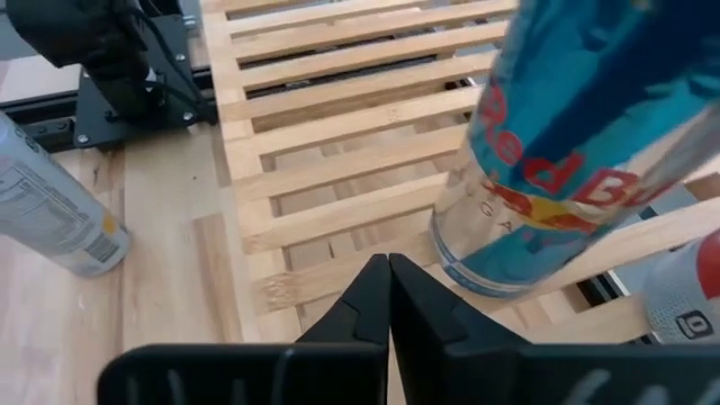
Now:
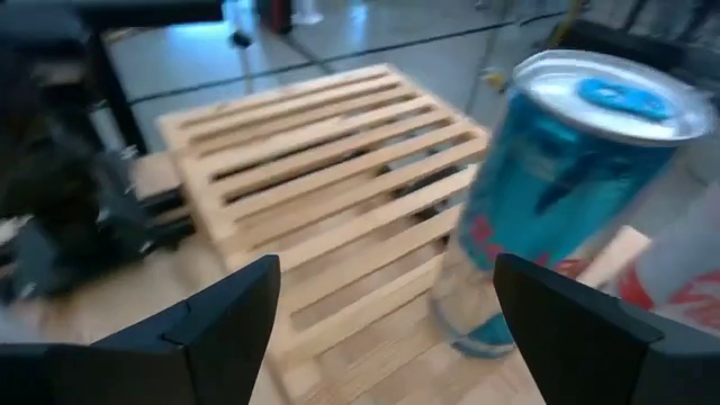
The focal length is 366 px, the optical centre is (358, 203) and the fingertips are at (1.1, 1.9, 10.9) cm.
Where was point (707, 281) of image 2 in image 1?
out of view
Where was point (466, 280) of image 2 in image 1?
[472, 192]
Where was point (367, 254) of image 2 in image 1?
[381, 149]
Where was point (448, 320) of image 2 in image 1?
[445, 238]
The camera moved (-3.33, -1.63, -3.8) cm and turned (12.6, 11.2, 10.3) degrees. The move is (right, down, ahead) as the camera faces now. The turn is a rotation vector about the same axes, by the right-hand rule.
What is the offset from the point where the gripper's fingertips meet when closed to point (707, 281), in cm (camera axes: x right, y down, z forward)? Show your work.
Match in image 1: out of view, so can't triangulate
Estimated depth ≈ 13.9 cm
Right of the camera ≈ 13.4 cm
Down from the camera ≈ 3.0 cm
Offset = (right, down, depth) − fingertips = (13.4, 3.0, 13.9) − (1.1, 1.9, 10.9) = (12.3, 1.1, 3.0) cm
Between the fingers? no
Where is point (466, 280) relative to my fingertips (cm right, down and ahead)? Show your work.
Match in image 1: (472, 192)
Lens distortion: small
With the camera's turn undone = (472, 192) rotated by (-12.6, -11.2, -10.3) degrees = (402, 258)
Shift in x = 402 − 466 = -64 px
Pixels from centre = 402 − 358 = 44 px
Depth = (focal length × move right − pixels from centre × move ahead) / shift = (366 × (-3.33) − 44 × (-3.8)) / (-64) = (-1218.78 − (-167.2)) / (-64) = -1051.58 / (-64) = 16.4 cm
Right of the camera = (x − centre x) × depth / focal length = (466 − 358) × 16.4 / 366 = 4.8 cm
Down from the camera = (y − centre y) × depth / focal length = (280 − 203) × 16.4 / 366 = 3.5 cm
Offset = (right, down, depth) − fingertips = (4.8, 3.5, 16.4) − (1.1, 1.9, 10.9) = (3.7, 1.6, 5.5) cm
Between the fingers? no
